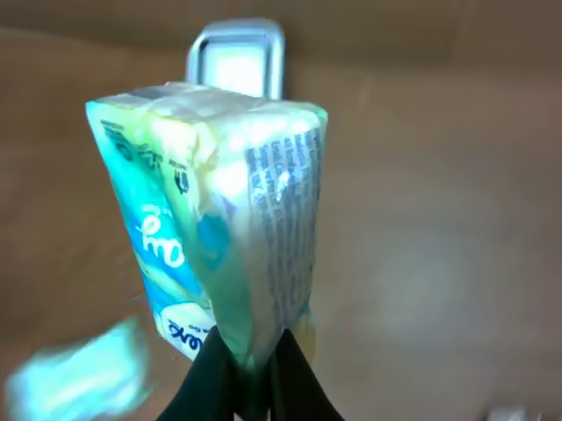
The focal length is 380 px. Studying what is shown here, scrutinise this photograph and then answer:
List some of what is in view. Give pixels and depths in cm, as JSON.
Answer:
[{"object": "teal pack", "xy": [225, 211], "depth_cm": 6.6}, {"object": "white scanner", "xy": [237, 53], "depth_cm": 34.5}]

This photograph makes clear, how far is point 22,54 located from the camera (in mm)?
509

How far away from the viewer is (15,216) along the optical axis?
0.443m

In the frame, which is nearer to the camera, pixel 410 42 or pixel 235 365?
pixel 235 365

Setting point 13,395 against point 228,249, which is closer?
point 228,249

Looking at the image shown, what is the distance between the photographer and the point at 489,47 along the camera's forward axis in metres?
0.380

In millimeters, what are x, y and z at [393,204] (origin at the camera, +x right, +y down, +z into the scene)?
(107, -6, 367)

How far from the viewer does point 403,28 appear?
38.3cm

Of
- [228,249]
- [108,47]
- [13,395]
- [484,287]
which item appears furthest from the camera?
[108,47]

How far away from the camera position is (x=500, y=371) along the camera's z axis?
318 millimetres

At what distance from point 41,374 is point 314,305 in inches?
10.84

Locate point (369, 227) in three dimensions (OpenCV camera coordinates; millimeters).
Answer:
(83, 16, 366)

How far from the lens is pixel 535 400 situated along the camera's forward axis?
1.014ft

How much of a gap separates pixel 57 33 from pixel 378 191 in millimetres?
481

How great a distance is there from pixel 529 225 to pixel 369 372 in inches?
7.52

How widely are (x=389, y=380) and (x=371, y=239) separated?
0.407ft

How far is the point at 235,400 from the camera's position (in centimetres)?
7.7

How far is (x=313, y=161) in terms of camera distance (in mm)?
84
